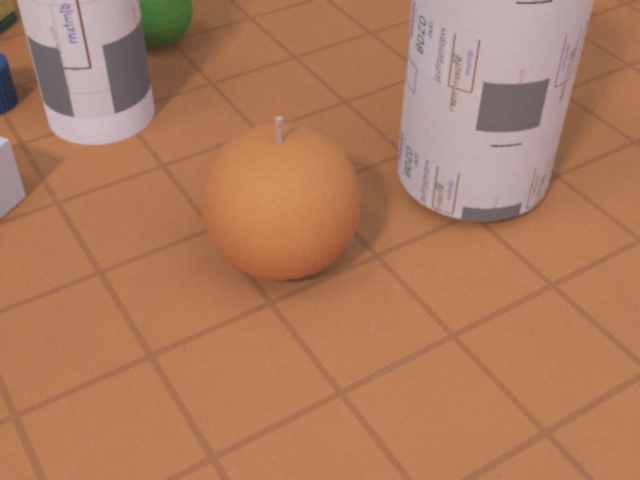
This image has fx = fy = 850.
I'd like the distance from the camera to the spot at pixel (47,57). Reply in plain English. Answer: Around 36.6 cm.
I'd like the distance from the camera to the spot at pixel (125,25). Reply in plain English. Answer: Around 36.5 cm.
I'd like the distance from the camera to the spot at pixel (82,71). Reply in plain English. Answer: Around 36.7 cm.
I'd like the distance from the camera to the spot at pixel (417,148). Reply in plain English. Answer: Around 34.2 cm.
